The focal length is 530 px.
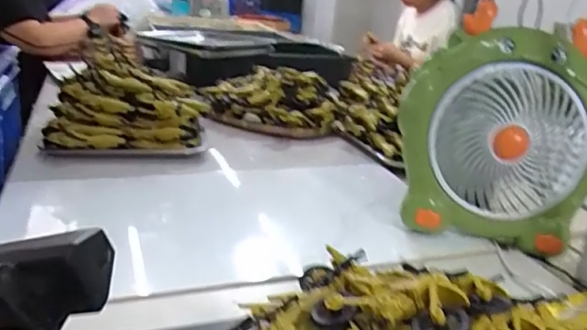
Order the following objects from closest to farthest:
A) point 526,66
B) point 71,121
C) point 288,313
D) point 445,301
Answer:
point 445,301 < point 288,313 < point 526,66 < point 71,121

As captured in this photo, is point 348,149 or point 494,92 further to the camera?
point 348,149

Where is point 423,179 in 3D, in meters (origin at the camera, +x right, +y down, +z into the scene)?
(0.160, 0.017, 0.640)

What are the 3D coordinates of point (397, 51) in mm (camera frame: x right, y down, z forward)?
(417, -453, 2092)

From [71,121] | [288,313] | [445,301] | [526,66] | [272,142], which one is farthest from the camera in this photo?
[272,142]

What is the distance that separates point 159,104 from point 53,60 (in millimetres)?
758

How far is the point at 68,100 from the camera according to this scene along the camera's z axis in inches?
30.35

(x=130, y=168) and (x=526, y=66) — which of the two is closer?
(x=526, y=66)

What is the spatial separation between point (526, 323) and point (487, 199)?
25.3 cm

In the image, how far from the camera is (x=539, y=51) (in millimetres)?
604

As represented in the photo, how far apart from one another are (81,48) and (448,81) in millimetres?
1200

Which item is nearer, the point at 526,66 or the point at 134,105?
the point at 526,66

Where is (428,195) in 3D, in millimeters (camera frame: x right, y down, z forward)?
(164, 36, 633)

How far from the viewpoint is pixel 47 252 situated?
0.214 m

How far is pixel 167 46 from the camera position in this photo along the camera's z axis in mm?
1365

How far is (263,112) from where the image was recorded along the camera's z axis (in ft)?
3.334

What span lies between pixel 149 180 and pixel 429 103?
41.4cm

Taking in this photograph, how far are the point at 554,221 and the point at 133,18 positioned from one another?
1.419 m

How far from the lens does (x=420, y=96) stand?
62.1cm

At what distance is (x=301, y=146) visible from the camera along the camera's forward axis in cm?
96.8

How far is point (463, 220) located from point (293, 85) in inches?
21.17

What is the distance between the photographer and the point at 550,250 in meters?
0.623

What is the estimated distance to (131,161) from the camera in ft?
2.639
